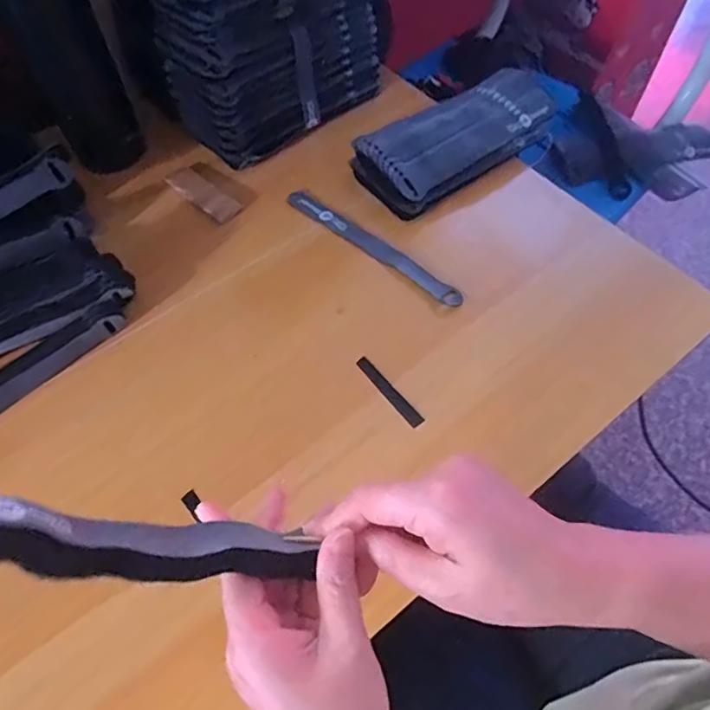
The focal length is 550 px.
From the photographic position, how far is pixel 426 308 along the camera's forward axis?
0.475 metres

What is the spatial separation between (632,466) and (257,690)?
890 millimetres

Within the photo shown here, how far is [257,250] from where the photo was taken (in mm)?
526

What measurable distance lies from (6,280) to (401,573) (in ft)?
1.284

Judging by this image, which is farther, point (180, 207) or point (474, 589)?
point (180, 207)

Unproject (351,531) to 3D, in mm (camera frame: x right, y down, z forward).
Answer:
(-2, 84, 263)

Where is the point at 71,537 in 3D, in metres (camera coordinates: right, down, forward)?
(-0.103, 0.066, 0.201)

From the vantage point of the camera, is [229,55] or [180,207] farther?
[180,207]

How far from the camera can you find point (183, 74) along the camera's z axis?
21.34 inches

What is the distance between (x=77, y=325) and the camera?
44.8 centimetres

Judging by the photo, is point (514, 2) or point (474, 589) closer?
point (474, 589)

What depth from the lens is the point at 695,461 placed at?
980 millimetres

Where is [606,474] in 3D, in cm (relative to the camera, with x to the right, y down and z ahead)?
(43.6, 20.8, 95.6)

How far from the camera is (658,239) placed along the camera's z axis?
1.300m

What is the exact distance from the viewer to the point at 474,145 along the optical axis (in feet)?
1.814

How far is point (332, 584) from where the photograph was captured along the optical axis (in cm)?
25.3

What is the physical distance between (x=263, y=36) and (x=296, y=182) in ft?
0.437

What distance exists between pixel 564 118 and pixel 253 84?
0.463 metres

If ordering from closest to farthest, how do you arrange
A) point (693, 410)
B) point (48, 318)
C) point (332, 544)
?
point (332, 544) → point (48, 318) → point (693, 410)

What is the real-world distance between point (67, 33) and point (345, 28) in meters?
0.273

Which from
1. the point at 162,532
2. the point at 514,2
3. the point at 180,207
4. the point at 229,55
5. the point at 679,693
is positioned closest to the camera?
the point at 162,532

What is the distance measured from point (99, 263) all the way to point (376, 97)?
0.379 meters

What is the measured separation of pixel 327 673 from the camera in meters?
0.235
